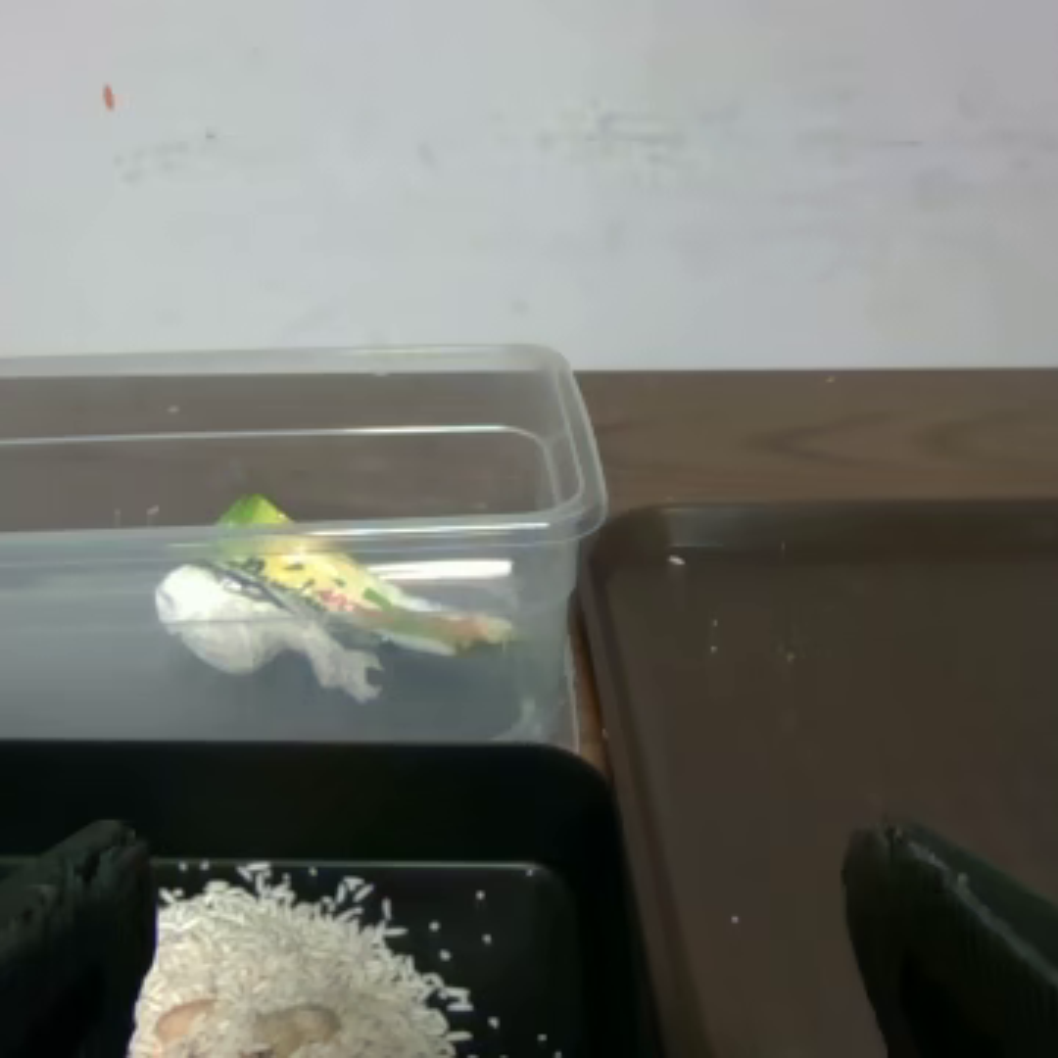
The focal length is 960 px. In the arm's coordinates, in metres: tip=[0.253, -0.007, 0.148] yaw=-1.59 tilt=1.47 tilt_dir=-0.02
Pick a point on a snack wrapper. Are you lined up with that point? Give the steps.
Snack wrapper: at (330, 589)
Where the gripper would land, going straight down: below the image
Offset right in the image: about -0.046 m
Offset up in the image: about 0.163 m
Image right, in the arm's axes = (cos(yaw), sin(yaw)) = (cos(-1.59), sin(-1.59)) = (-0.019, -1.000)
Image up, in the arm's axes = (-sin(yaw), cos(yaw)) = (1.000, -0.019)
Move = offset right * image right + offset up * image up = -0.046 * (-0.019, -1.000) + 0.163 * (1.000, -0.019) = (0.164, 0.043) m
Goal = tip + move = (0.253, -0.007) + (0.164, 0.043) = (0.417, 0.036) m
Length of the move = sqrt(0.164^2 + 0.043^2) = 0.170 m
Lined up (within 0.02 m)? 0.170 >= 0.02, so no
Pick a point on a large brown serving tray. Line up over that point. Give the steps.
Large brown serving tray: at (959, 677)
Where the gripper would land, going straight down: below the image
Offset right in the image: about 0.177 m
Offset up in the image: about 0.213 m
Image right, in the arm's axes = (cos(yaw), sin(yaw)) = (cos(-1.59), sin(-1.59)) = (-0.019, -1.000)
Image up, in the arm's axes = (-sin(yaw), cos(yaw)) = (1.000, -0.019)
Move = offset right * image right + offset up * image up = 0.177 * (-0.019, -1.000) + 0.213 * (1.000, -0.019) = (0.210, -0.181) m
Goal = tip + move = (0.253, -0.007) + (0.210, -0.181) = (0.463, -0.188) m
Length of the move = sqrt(0.210^2 + (-0.181)^2) = 0.277 m
Already lined up (within 0.02 m)? 0.277 >= 0.02, so no
